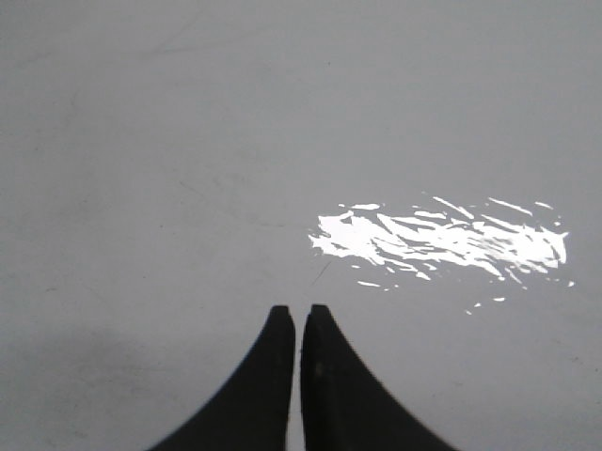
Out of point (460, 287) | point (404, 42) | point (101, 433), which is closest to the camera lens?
point (101, 433)

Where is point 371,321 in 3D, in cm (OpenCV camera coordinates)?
(3.2, 5.3, 21.5)

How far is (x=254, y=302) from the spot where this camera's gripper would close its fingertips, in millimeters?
100

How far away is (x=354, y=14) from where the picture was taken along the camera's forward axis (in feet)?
0.97

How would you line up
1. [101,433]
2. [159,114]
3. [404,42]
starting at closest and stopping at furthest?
[101,433] → [159,114] → [404,42]

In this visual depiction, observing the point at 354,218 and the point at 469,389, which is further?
the point at 354,218

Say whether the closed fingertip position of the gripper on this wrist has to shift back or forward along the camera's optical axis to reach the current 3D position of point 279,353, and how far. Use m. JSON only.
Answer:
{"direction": "back", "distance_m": 0.028}

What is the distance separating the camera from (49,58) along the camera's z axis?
0.26 metres

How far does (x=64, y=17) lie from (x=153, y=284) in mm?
176

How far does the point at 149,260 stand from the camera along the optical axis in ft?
0.71

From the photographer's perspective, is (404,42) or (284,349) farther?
(404,42)

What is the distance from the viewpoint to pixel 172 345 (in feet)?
0.66

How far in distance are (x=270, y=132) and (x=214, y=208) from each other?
5.4cm

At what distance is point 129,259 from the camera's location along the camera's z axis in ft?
0.70

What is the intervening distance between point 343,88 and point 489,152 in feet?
0.29

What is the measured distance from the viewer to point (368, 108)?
0.874 ft

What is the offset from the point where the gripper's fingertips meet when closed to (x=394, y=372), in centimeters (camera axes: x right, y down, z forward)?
(4.1, 4.0, 9.0)

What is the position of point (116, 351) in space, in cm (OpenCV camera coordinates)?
(-7.9, 6.2, 19.9)

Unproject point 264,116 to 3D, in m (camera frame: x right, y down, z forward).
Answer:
(-0.020, -0.050, 0.257)

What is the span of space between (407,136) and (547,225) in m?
0.09

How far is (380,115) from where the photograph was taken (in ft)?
0.87

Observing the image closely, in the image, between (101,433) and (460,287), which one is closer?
(101,433)

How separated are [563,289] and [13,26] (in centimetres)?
32.9

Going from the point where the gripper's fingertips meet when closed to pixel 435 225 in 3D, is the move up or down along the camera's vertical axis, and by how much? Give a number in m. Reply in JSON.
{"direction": "up", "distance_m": 0.023}

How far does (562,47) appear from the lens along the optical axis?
0.30 meters

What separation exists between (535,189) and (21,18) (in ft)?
1.01

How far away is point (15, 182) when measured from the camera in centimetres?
22.6
